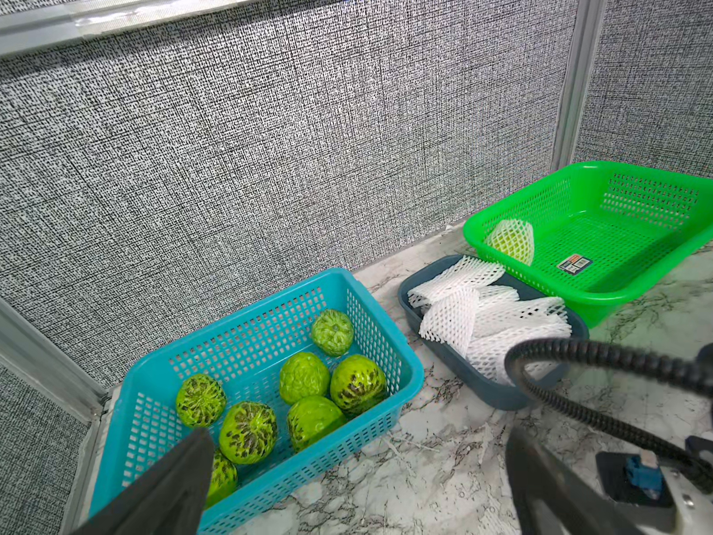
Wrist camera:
Question: What's the depth of pixel (595,191) in this frame?
Answer: about 62.4 centimetres

Question: How far off is pixel (692,326) from pixel (436,225)?
Answer: about 46.0 centimetres

Question: For pixel (221,244) and pixel (436,225), which is farther from the camera?
Answer: pixel (436,225)

